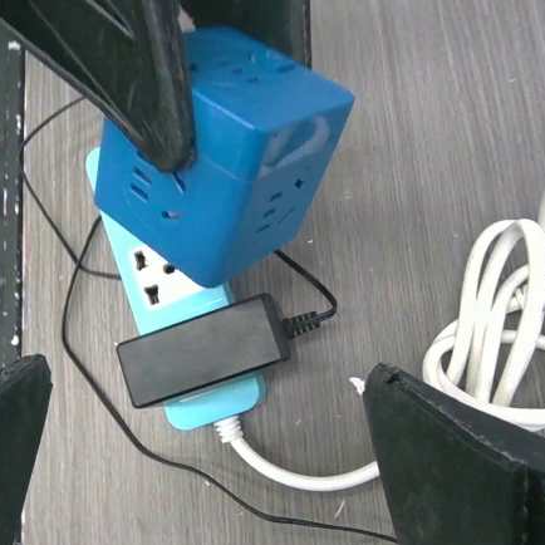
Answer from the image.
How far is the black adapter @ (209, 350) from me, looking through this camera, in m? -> about 0.226 metres
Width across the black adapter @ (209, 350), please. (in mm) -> about 29 millimetres
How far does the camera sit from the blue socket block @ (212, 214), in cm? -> about 16.2 centimetres
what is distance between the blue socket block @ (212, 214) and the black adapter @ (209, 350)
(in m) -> about 0.078 metres
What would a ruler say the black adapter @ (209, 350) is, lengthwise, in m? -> about 0.073 metres
